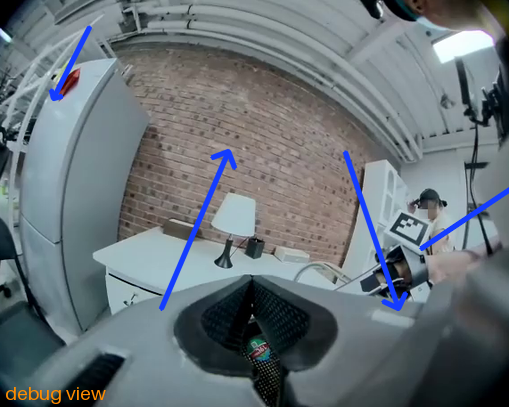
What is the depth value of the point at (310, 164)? About 45.1 inches from the camera.
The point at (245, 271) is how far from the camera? The camera is 24.5 inches from the point at (245, 271).
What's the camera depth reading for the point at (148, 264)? About 16.0 inches.
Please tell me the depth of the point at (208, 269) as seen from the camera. 21.4 inches, roughly.
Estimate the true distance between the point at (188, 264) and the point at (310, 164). That's roughly 46.6 inches.
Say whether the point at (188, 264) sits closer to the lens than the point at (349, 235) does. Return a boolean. true
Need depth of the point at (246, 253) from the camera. It's about 34.1 inches away.
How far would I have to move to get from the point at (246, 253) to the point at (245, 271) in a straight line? That's roughly 9.6 inches.
